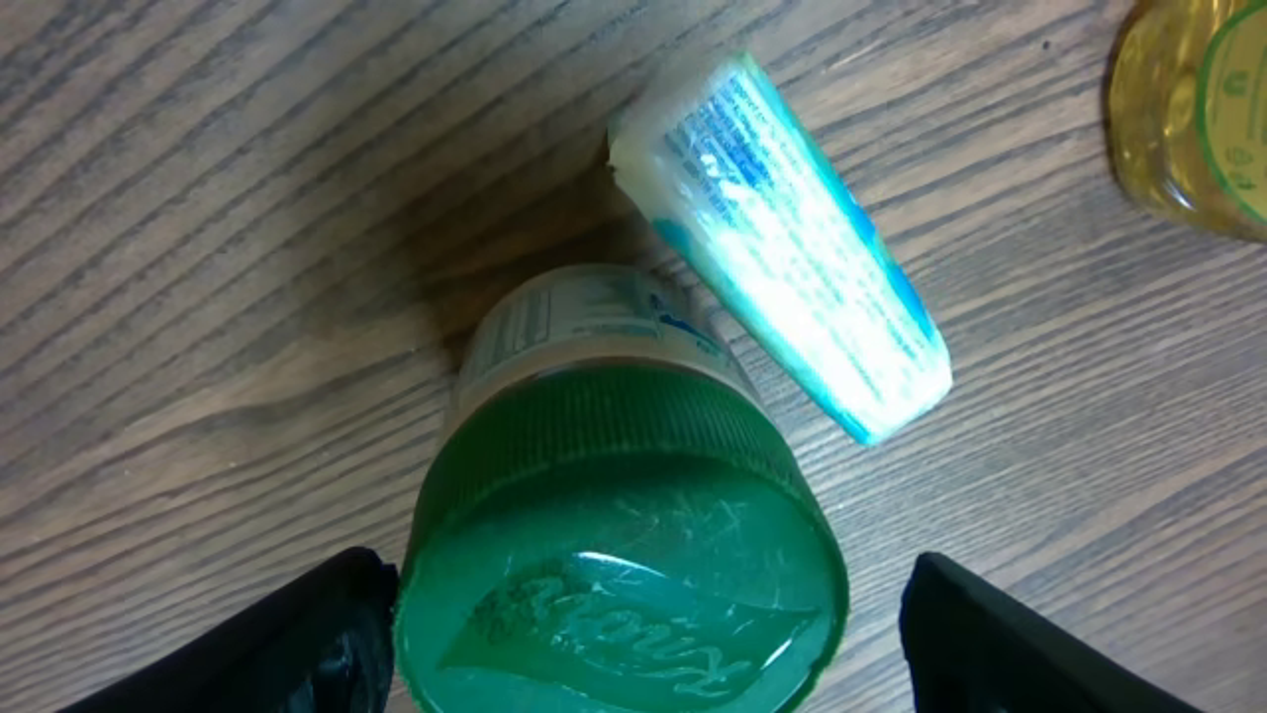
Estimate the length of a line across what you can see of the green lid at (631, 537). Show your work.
Actual size ≈ 5.6 cm
Opposite edges: (412, 537), (832, 537)
Size in the image = 832 - 412 = 420 px
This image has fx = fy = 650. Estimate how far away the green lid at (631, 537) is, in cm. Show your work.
Depth = focal length * actual size / size in the image = 650 * 5.6 / 420 = 8.7 cm
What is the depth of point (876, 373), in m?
0.114
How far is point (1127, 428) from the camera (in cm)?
19.4
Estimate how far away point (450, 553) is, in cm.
8.1
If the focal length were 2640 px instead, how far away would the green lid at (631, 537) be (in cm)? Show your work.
Depth = focal length * actual size / size in the image = 2640 * 5.6 / 420 = 35.2 cm
